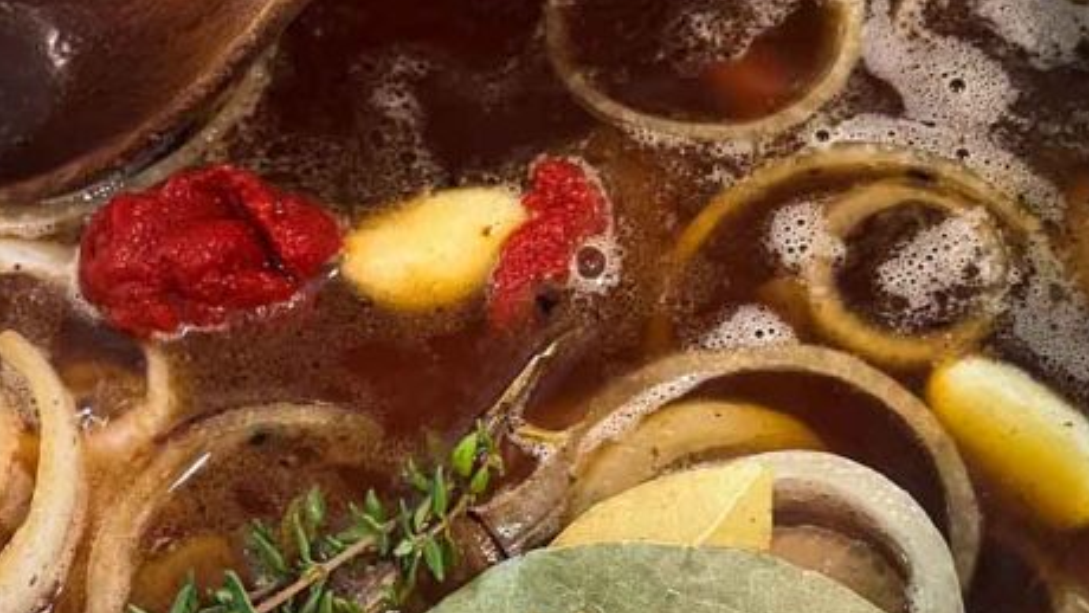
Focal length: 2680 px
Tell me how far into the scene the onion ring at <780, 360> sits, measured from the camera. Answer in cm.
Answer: Looks like 31.8 centimeters.
